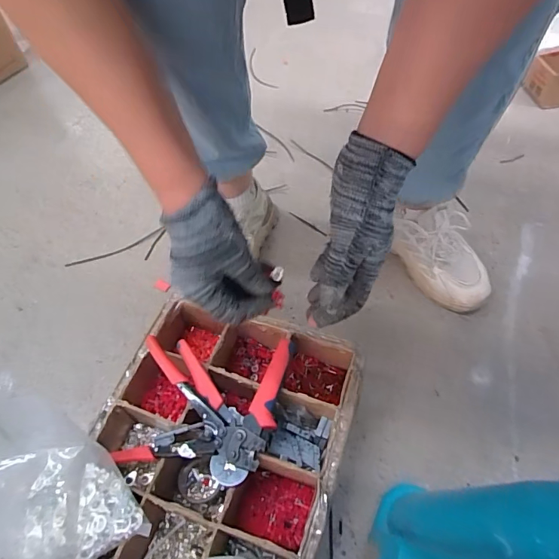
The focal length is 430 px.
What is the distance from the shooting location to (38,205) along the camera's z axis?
2.771 feet

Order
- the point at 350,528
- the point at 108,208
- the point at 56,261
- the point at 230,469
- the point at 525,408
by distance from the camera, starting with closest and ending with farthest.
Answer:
the point at 230,469
the point at 350,528
the point at 525,408
the point at 56,261
the point at 108,208

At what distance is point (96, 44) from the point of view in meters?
0.31

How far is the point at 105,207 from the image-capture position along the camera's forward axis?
833mm

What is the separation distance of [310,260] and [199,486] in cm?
39.6

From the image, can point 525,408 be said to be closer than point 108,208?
Yes

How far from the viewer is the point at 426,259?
2.150 feet

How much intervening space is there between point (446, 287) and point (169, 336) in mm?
407

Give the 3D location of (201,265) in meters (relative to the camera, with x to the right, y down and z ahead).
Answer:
(-0.063, -0.011, 0.347)

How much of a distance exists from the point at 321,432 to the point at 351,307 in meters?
0.21

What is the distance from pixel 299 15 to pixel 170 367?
42.5 cm

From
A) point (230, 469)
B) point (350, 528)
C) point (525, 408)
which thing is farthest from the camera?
point (525, 408)

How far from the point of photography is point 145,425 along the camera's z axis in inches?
22.18

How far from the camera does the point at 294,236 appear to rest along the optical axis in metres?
0.77

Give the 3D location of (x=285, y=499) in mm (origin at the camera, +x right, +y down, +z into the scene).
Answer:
(7, 254, 496)

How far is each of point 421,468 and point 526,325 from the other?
0.902 ft

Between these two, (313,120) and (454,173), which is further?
(313,120)

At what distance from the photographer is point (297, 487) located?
1.653 ft

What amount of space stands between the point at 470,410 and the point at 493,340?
0.387 ft

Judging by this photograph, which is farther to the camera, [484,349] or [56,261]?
[56,261]

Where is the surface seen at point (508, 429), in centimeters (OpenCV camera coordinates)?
(30.1, 19.7, 56.6)

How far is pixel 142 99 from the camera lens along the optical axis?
13.05 inches

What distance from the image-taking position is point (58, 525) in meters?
0.43
